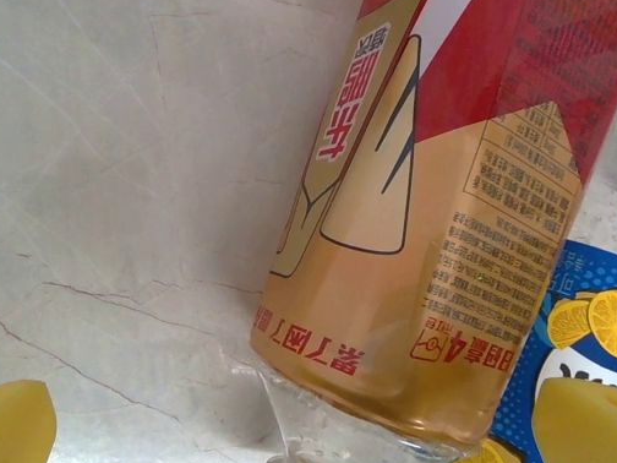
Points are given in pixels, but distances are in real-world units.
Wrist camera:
From pixel <493, 129> to pixel <129, 311> it is 4 inches.
The Euclidean distance from pixel <549, 186> to pixel <205, 194> measures 4 inches.
Of pixel <129, 311> and pixel <456, 304>, nearest the camera position is pixel <456, 304>.
The photo places pixel <464, 96> at a depth of 4 inches.
